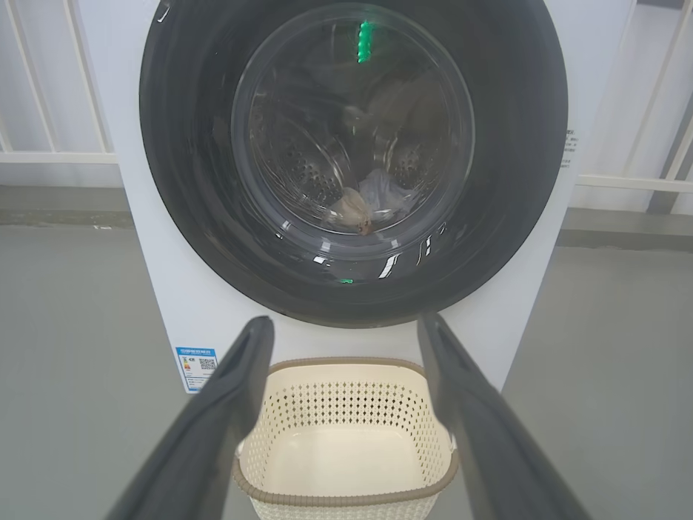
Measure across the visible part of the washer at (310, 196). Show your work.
True span ~ 57.1 cm
Endpoints: (127, 196), (568, 196)
Span in pixels = 568 - 127 = 441 px
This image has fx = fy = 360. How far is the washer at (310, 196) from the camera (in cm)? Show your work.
Depth = focal length * true span / span in pixels = 360 * 57.1 / 441 = 46.6 cm
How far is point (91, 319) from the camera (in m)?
0.818
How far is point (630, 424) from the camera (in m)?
0.622
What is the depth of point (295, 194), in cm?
53.0
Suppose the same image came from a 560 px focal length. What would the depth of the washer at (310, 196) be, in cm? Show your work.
Depth = focal length * true span / span in pixels = 560 * 57.1 / 441 = 72.5 cm
